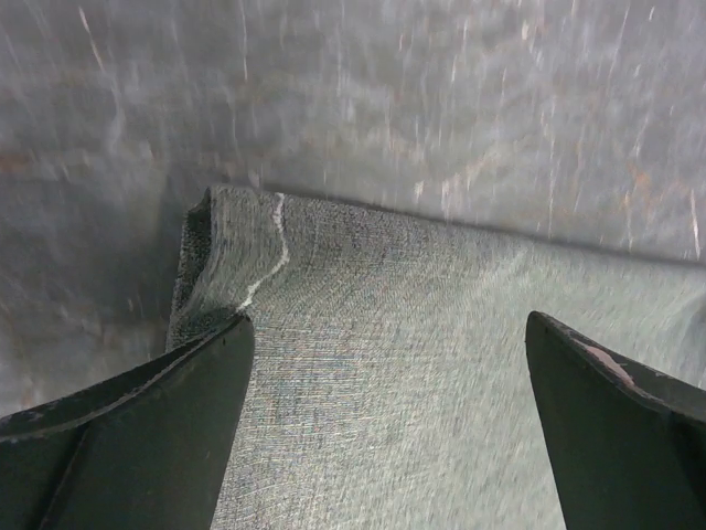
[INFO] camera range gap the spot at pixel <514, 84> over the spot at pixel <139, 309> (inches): 2.0
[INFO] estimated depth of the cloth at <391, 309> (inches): 7.4
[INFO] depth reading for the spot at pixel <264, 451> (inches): 6.9
